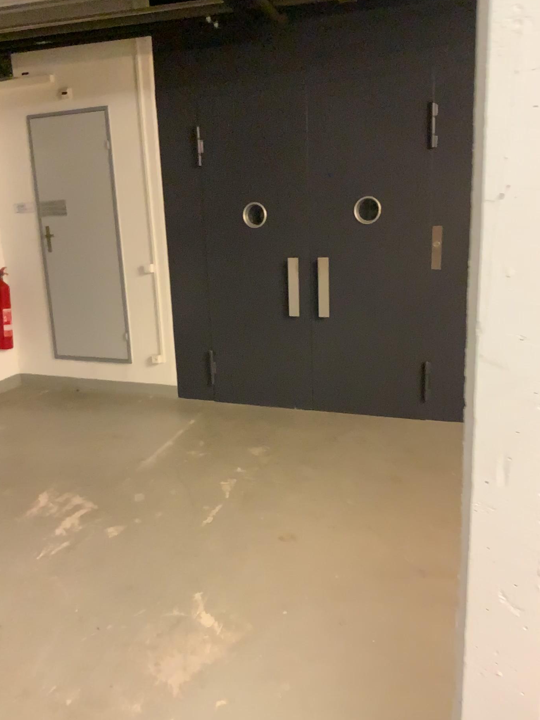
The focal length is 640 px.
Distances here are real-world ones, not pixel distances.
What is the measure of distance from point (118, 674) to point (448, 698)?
3.64ft

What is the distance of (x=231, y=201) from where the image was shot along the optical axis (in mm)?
4942

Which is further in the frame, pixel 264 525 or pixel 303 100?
pixel 303 100

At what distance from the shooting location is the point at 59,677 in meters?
2.20

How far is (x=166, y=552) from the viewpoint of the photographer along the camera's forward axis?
3000 millimetres

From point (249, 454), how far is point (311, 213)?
6.04 feet

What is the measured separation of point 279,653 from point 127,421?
2.92 meters

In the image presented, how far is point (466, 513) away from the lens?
0.79m

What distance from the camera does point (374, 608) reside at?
2.53 meters

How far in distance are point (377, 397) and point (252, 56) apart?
2698mm

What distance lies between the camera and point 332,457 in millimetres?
4124

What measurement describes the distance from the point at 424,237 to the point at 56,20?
290cm

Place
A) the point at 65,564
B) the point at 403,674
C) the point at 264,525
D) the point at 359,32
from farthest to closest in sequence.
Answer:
the point at 359,32, the point at 264,525, the point at 65,564, the point at 403,674

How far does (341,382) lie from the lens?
195 inches

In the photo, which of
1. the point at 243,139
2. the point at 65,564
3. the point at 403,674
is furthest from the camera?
the point at 243,139

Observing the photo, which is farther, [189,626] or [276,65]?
[276,65]

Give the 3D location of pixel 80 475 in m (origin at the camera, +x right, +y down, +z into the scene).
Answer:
(-1.18, 0.71, 3.93)

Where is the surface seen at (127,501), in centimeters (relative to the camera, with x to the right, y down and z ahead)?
(-80, 79, 355)

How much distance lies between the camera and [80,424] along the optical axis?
4.88 m

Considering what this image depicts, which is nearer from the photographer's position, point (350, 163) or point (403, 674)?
point (403, 674)

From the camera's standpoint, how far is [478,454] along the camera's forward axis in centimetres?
74

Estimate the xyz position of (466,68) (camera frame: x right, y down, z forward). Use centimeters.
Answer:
(129, -193, 419)

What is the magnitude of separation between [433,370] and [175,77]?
300 cm
